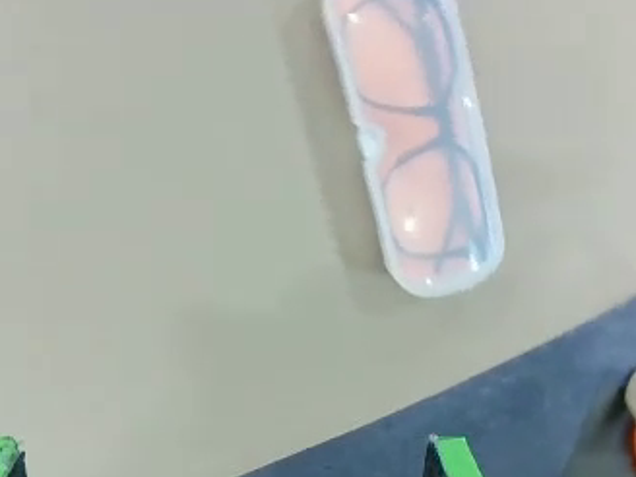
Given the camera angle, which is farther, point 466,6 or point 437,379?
point 437,379

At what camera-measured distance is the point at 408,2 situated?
327mm

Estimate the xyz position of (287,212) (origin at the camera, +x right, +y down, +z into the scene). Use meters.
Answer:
(-0.014, -0.013, 0.339)

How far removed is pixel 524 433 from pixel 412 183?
1.338m

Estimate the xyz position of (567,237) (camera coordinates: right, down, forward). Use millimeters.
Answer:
(143, -2, 386)

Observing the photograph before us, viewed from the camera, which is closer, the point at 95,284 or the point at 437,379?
the point at 95,284

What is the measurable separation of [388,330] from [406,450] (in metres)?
1.161

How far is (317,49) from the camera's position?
0.325m

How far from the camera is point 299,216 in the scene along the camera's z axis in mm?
341

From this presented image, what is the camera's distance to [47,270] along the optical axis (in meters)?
0.314

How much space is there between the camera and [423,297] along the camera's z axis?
0.370 m

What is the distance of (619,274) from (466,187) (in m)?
0.127

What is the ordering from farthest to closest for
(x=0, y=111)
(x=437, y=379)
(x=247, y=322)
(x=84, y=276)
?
1. (x=437, y=379)
2. (x=247, y=322)
3. (x=84, y=276)
4. (x=0, y=111)

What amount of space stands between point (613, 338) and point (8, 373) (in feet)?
4.886

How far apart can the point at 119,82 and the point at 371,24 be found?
0.121 m

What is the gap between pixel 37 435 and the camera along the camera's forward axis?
33.1 centimetres

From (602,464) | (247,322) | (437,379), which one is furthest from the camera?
(602,464)

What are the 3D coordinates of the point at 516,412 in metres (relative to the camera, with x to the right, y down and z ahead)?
(0.449, 0.384, 1.500)

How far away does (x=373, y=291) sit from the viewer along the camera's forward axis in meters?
0.361

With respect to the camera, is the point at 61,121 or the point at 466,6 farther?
the point at 466,6

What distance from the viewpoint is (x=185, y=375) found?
0.344 meters

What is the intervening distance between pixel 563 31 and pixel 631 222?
0.122 m

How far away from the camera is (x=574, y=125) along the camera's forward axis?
371 mm
